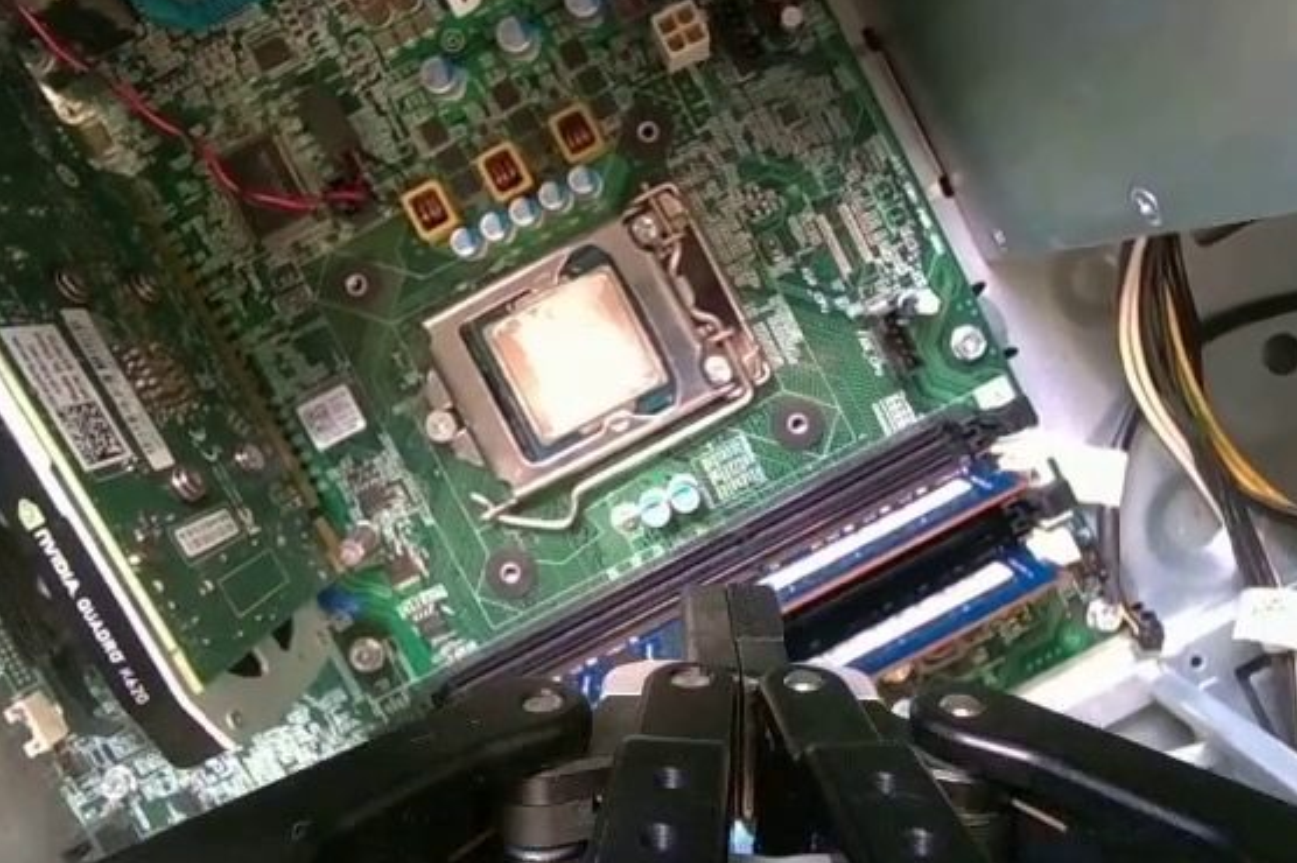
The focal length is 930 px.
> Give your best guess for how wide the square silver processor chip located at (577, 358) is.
That'd be about 32 millimetres.
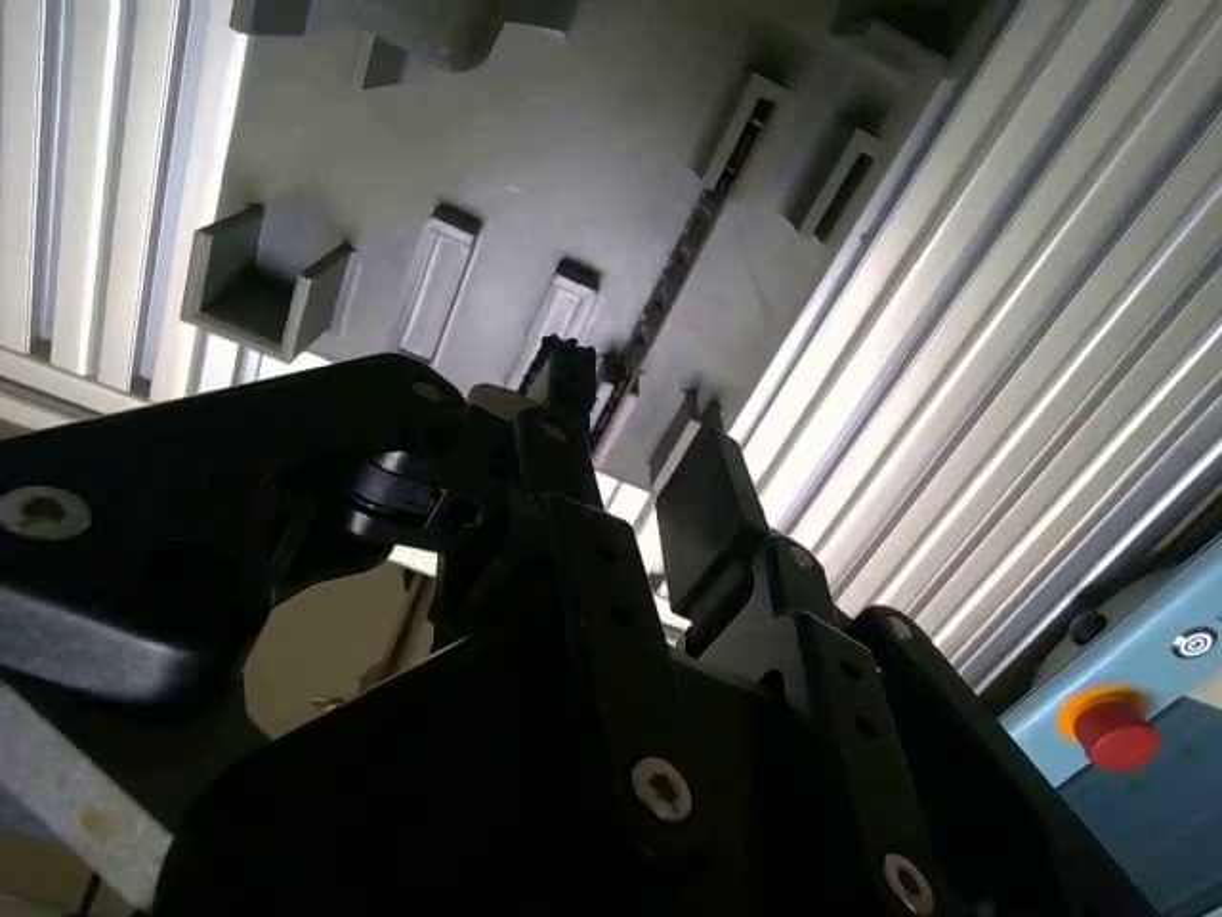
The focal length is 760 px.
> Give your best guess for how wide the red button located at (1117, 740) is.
That'd be about 27 millimetres.
